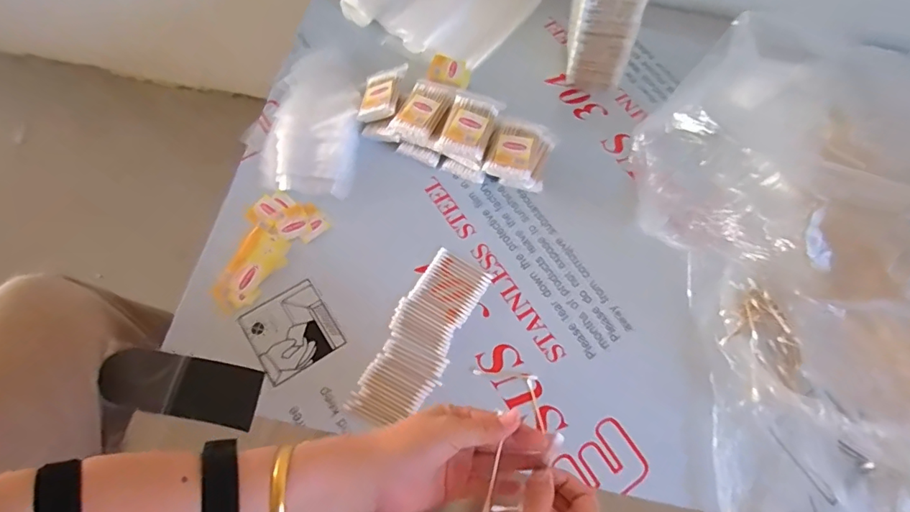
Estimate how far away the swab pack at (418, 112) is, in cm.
62.6
